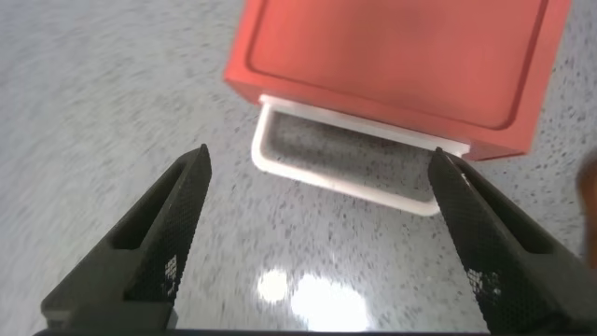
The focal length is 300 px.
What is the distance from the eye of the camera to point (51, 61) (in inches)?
12.52

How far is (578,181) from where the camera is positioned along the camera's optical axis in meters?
0.239

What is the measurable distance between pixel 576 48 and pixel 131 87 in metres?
0.398

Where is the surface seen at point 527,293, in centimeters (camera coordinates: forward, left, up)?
(7.1, -5.4, -2.9)

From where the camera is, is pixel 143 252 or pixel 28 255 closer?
pixel 143 252

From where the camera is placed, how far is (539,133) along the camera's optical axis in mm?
245

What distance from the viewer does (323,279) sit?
0.265 m

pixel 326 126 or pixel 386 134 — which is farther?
pixel 326 126

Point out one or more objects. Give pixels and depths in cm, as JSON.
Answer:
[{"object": "handle", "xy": [338, 184], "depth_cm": 22.4}, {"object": "red drawer", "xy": [392, 64], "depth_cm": 19.3}]

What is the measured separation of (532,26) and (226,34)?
9.49 inches

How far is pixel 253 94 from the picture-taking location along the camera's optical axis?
226 millimetres

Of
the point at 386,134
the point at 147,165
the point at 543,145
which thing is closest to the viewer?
the point at 386,134

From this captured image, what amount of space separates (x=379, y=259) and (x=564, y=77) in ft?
0.696

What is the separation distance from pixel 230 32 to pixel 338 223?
206mm

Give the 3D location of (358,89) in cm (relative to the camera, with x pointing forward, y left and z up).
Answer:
(19.3, -4.0, 5.2)

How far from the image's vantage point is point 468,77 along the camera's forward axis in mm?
187

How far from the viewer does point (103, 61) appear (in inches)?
12.16

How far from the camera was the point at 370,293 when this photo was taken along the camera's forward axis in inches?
10.19
